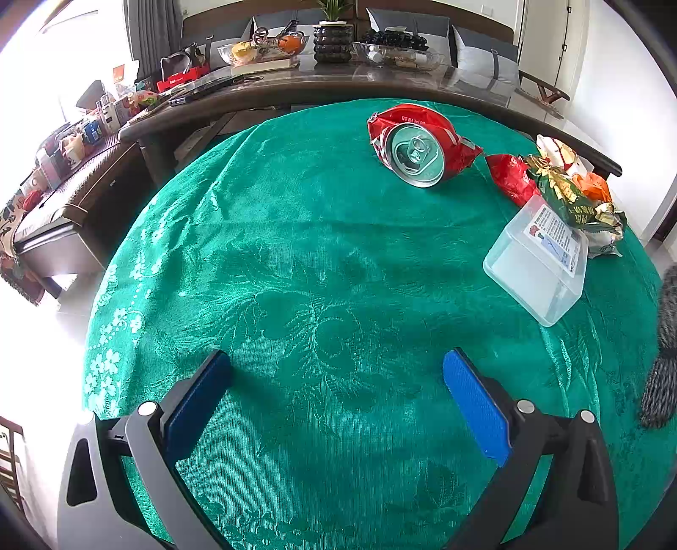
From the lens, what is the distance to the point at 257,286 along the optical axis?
134 millimetres

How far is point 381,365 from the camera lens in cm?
11.1

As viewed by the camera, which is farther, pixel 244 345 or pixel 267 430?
pixel 244 345

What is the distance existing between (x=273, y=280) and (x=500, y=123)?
1.555 ft

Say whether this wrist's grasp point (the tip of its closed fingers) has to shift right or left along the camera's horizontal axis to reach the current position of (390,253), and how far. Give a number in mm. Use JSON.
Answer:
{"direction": "right", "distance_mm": 30}

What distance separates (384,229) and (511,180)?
0.132 meters

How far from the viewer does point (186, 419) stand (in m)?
0.067

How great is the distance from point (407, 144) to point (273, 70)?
1.715 feet

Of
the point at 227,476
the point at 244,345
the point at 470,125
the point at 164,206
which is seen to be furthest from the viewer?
the point at 470,125

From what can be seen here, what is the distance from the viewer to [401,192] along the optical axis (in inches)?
7.24

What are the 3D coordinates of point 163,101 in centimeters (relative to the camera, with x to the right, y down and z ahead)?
(-38.9, -40.7, 37.1)

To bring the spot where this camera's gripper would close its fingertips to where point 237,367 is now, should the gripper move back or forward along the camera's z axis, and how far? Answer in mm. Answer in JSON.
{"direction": "back", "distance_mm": 21}

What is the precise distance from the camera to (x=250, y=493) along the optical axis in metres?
0.077

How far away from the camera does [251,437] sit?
92 millimetres

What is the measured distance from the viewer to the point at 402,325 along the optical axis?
0.122m

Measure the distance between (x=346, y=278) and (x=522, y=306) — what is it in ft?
0.349

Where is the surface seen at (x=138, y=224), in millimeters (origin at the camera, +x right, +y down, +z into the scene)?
(-169, -50, 168)

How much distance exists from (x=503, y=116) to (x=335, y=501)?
1.878ft

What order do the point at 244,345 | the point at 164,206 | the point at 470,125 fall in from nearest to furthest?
the point at 244,345 < the point at 164,206 < the point at 470,125

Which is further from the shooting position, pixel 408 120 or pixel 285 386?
pixel 408 120

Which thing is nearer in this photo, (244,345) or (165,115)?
(244,345)

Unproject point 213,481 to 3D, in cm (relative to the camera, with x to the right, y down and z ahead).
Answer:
(-5.4, 8.5, 7.8)

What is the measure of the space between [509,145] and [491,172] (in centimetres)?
17.3

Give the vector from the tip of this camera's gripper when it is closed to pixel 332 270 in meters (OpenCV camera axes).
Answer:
(-0.003, -0.042, 0.010)

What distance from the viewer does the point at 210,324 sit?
0.121 metres

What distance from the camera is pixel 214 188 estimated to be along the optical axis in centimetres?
18.9

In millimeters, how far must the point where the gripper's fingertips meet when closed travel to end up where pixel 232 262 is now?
79
